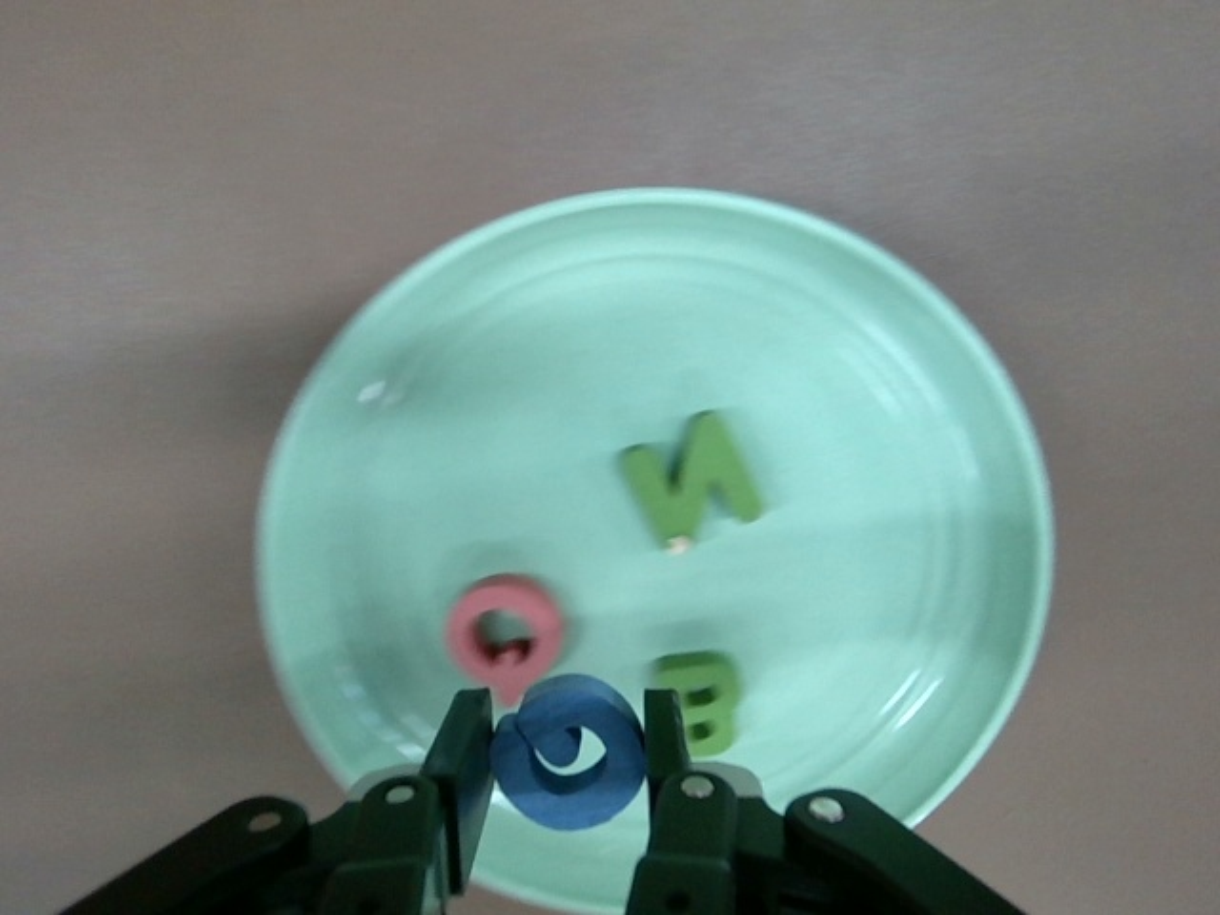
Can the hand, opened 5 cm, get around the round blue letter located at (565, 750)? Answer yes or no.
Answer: yes
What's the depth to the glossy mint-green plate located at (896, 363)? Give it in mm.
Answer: 186
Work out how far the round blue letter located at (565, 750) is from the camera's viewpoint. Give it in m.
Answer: 0.149
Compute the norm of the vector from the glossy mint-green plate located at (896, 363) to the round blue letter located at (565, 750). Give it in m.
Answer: 0.122
